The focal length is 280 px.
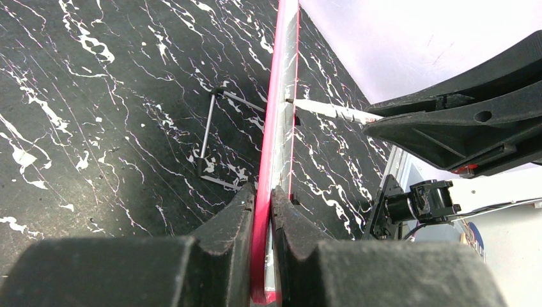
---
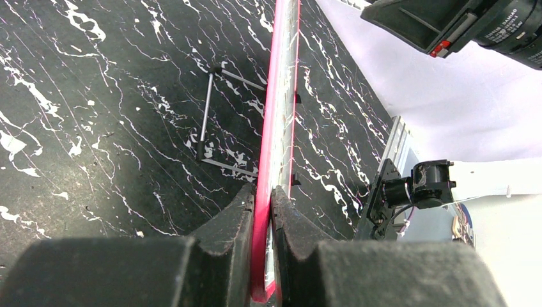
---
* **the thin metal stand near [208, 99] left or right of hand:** left
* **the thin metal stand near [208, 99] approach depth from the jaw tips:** 21.7 centimetres
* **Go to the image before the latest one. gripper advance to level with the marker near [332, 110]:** 8.9 centimetres
